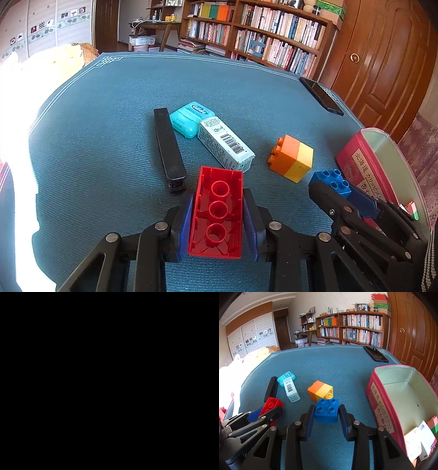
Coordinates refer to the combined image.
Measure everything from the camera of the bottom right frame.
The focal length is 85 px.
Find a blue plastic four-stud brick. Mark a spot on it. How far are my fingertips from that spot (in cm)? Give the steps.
Where the fingertips would meet: pixel (327, 409), depth ≈ 12.9 cm
Blue plastic four-stud brick: pixel (326, 411), depth ≈ 10.4 cm
Forward = object depth − fingertip depth = 10.4 − 12.9 = -2.5 cm
Right of the fingertips ≈ -0.1 cm
Down from the fingertips ≈ -0.4 cm
Straight-line distance = √(forward² + right² + down²) = √((-2.5)² + (-0.1)² + (-0.4)²) = 2.5 cm
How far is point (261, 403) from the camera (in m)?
0.17
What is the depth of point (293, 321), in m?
3.01
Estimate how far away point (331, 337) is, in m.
1.52
